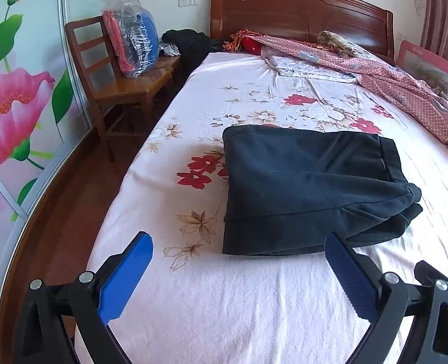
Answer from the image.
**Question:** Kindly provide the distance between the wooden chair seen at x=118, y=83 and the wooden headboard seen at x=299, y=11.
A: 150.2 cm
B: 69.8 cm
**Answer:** A

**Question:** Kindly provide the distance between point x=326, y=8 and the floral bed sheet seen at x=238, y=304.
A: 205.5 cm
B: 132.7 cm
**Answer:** A

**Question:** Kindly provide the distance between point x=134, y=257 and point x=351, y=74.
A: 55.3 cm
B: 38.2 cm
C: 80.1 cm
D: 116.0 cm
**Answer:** D

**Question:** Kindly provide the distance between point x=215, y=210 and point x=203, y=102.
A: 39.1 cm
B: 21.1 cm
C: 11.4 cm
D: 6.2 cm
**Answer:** A

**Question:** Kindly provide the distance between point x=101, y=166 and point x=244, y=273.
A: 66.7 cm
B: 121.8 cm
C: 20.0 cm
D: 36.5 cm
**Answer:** B

